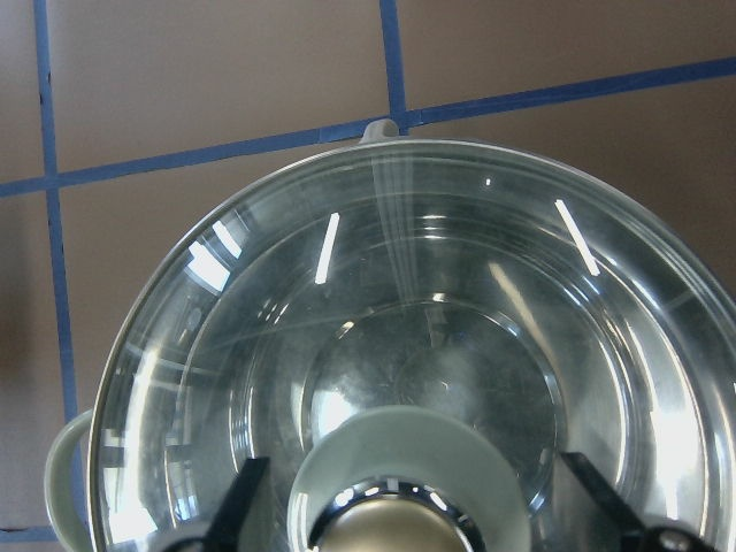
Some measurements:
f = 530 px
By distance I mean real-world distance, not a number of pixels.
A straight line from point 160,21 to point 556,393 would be 33.9 cm long.
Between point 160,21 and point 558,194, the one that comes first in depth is point 558,194.
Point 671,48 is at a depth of 29.8 cm.
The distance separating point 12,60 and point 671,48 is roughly 43.4 cm.
